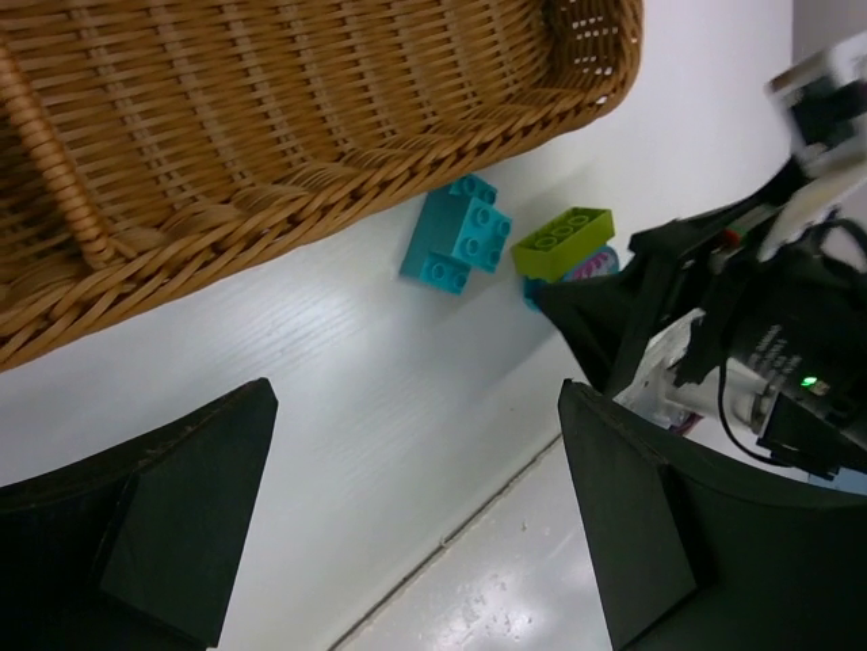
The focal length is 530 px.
In this image, how far are the gripper's fingertips from the small green plastic brick at (552, 250)? 196 millimeters
Which way should the end effector shift to line up with the brown woven wicker tray at (187, 141), left or right? left
how much further forward from the fingertips to the brown woven wicker tray at (187, 141) 109 millimeters
